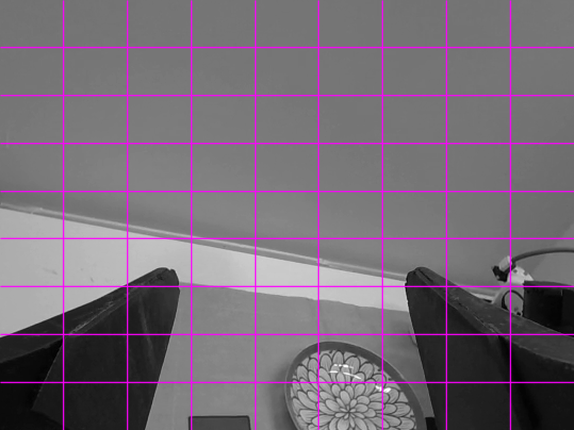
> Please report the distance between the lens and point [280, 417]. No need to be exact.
I'd estimate 53 cm.
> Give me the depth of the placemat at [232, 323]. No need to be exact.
The camera is 64 cm from the placemat at [232, 323].
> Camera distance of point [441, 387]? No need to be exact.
11 cm or so.
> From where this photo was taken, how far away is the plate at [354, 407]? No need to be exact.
It's about 57 cm away.
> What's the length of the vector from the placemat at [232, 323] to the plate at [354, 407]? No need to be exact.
~22 cm
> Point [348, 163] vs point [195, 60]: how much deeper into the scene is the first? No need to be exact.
Something like 13 cm.
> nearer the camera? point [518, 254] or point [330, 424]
Point [330, 424] is the nearer one.
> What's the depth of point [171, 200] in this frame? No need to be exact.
About 78 cm from the camera.
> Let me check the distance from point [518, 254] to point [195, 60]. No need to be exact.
Best guess: 84 cm.
